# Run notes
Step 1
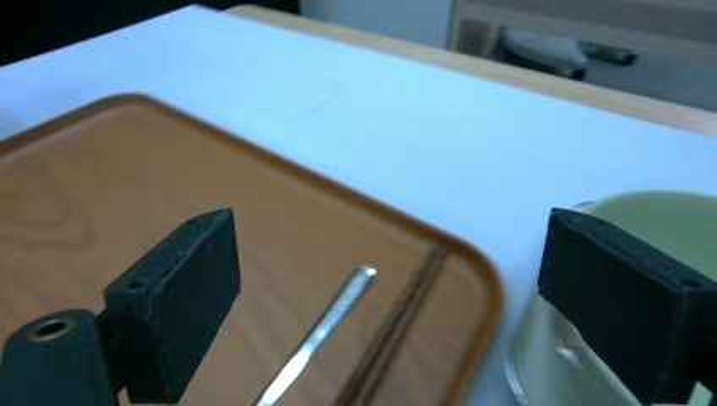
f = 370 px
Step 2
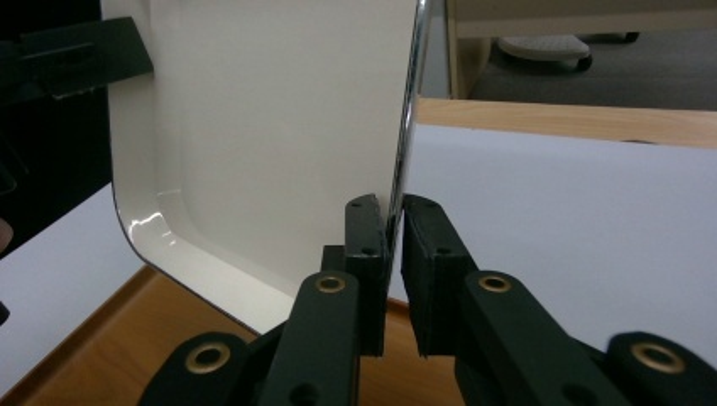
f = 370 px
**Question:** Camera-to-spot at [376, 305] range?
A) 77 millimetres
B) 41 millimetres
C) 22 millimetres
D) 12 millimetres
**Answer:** A)

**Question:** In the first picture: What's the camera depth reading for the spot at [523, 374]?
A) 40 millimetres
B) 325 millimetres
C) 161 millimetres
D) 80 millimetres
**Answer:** C)

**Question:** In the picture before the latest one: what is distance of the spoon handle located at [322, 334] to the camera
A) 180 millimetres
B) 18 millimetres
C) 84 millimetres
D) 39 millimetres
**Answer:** A)

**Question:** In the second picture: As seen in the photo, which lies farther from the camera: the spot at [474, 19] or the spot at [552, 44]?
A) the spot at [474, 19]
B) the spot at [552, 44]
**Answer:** B)

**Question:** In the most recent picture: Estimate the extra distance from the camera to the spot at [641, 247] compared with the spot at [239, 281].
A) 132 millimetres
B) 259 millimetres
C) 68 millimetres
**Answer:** C)

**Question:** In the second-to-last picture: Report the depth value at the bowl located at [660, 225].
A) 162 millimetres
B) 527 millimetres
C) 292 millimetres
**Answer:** A)

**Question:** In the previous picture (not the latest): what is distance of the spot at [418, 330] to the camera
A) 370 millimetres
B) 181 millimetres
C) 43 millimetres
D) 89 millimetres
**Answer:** B)

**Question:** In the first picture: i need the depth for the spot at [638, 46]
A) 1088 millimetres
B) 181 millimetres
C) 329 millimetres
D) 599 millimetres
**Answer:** A)

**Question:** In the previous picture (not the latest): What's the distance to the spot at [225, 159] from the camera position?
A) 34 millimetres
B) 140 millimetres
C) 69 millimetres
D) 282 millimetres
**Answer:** D)

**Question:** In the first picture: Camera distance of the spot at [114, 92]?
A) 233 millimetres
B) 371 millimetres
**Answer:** B)

